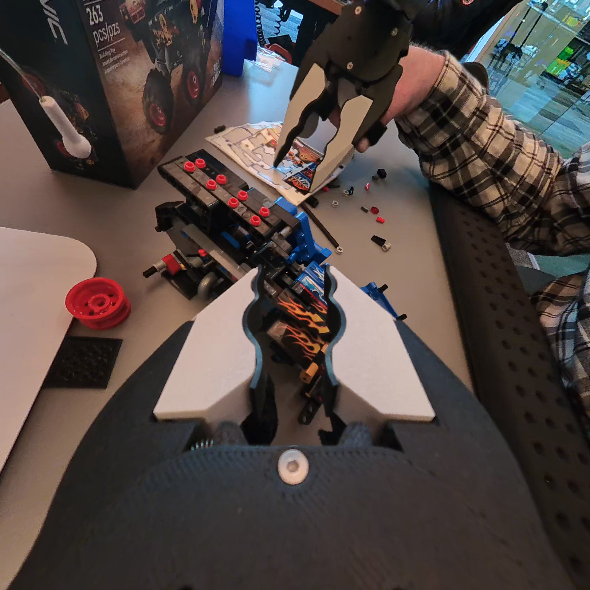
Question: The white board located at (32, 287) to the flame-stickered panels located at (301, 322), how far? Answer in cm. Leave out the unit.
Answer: 18.6

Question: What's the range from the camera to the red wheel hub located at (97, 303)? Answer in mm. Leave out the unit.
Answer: 169

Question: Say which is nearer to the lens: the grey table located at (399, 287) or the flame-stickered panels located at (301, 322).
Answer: flame-stickered panels

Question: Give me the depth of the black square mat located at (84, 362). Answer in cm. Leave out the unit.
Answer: 15.9

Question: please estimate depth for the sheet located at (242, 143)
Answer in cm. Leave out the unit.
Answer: 31.1

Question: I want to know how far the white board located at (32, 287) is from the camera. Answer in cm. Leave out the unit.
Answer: 16.9

